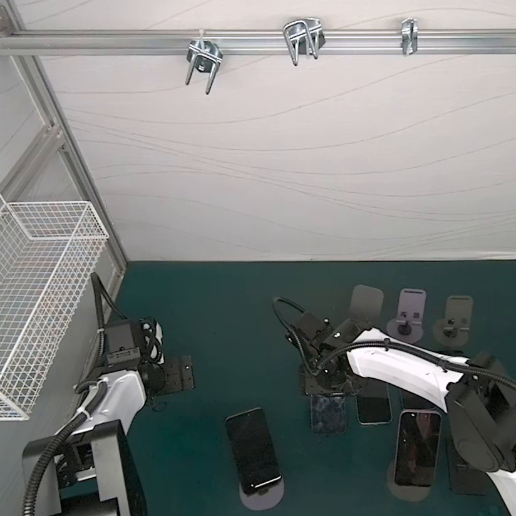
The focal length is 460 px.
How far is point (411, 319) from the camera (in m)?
1.054
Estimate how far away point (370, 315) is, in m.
1.023
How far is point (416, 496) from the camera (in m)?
0.851
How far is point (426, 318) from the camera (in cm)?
104.5
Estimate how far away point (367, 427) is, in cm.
94.3
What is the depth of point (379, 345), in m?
0.659
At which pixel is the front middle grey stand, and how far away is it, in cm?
(404, 492), 85.5 cm
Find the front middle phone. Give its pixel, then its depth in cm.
(417, 465), 79.6 cm
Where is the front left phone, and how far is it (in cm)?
(257, 462), 78.8 cm
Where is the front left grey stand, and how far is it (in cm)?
(272, 496), 84.9 cm
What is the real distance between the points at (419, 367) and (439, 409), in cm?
6.0
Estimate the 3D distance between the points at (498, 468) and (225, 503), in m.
0.512
